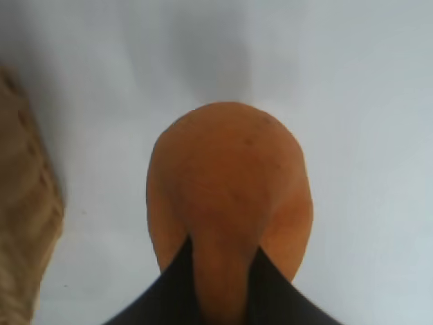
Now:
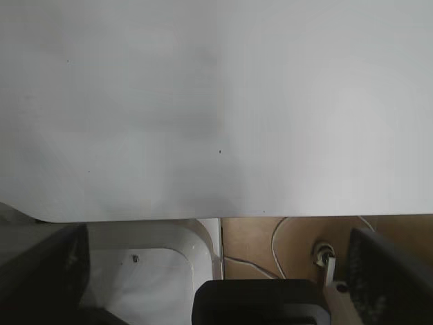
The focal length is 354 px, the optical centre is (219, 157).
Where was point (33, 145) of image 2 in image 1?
out of view
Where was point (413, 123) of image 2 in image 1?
out of view
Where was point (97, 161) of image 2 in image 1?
out of view
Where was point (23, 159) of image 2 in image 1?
out of view
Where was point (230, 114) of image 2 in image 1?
out of view
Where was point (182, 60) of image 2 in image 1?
out of view
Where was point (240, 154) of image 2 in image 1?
out of view
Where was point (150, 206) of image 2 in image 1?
out of view
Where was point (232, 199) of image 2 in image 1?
out of view
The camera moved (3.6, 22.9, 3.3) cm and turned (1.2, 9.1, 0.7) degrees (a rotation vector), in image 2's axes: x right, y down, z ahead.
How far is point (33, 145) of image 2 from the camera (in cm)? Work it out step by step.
Match in image 1: out of view, so can't triangulate
Depth by eye ~ 26.5 cm
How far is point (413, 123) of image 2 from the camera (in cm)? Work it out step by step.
Match in image 1: out of view, so can't triangulate
Depth by eye ~ 25.3 cm
